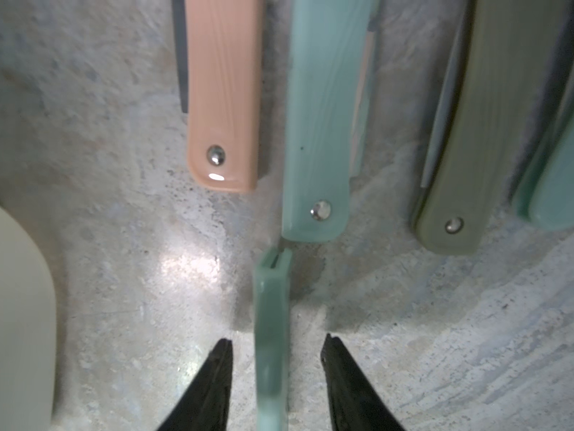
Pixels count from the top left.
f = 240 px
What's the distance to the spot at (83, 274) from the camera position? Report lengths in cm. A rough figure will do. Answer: 9 cm
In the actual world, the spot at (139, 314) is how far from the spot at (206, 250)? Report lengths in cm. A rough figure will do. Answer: 4 cm
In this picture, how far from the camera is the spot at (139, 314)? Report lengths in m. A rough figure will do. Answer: 0.10 m
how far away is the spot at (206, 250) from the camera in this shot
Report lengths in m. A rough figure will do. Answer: 0.09 m
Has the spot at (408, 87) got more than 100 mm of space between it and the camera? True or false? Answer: false
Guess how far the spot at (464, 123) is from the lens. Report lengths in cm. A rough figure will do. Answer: 7 cm
